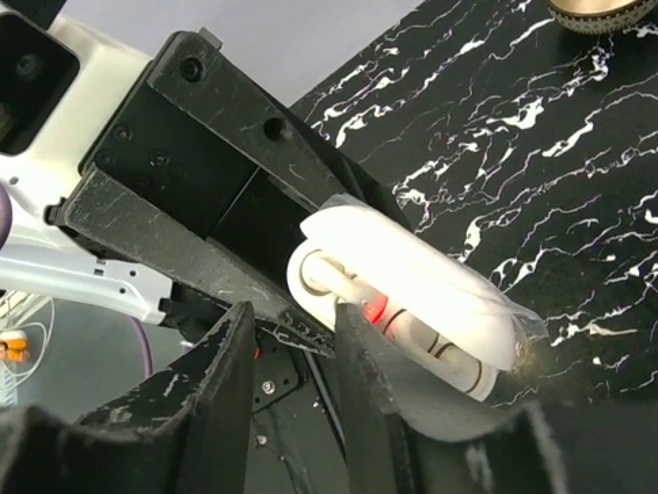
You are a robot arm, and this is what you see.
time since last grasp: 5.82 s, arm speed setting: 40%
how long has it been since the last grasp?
5.82 s

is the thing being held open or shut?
open

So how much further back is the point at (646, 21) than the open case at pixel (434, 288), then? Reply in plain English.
15.8 inches, approximately.

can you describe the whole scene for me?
black robot gripper fingers are around a white, rounded case with a bit of red inside and some clear plastic around it. behind it is a black marble-patterned surface with white veins, and a gold-coloured round object sits at the top right. on the left there's a white and black robot arm with some cables and a small orange thing near the edge.

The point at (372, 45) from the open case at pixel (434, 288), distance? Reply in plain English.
They're about 24.9 inches apart.

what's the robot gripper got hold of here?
a white, rounded case

